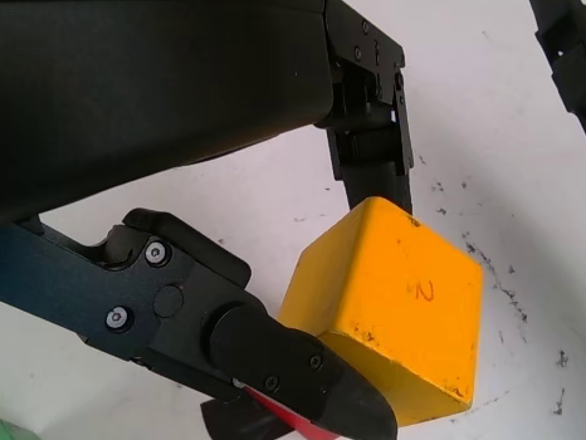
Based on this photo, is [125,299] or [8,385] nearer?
[125,299]

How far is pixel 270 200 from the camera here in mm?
283

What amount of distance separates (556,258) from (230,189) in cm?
21.1

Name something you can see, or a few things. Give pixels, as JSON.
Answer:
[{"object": "yellow block", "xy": [391, 308]}]

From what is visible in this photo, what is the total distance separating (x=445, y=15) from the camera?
390mm

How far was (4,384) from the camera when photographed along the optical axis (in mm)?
225

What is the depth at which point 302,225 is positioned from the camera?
0.281 metres

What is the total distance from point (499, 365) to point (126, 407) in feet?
0.657

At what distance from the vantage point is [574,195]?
13.44 inches

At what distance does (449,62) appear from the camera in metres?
0.368

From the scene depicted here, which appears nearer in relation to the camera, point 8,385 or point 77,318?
point 77,318

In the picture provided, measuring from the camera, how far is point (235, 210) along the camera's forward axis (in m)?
0.277

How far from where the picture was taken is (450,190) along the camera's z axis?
0.320 m

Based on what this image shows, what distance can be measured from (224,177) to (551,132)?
24.6 centimetres

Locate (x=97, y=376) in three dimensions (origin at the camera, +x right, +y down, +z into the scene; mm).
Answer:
(-94, 75, 234)

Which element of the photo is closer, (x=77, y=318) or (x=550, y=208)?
(x=77, y=318)

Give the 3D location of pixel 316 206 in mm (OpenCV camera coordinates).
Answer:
(13, -8, 287)

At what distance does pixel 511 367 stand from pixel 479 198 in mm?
108
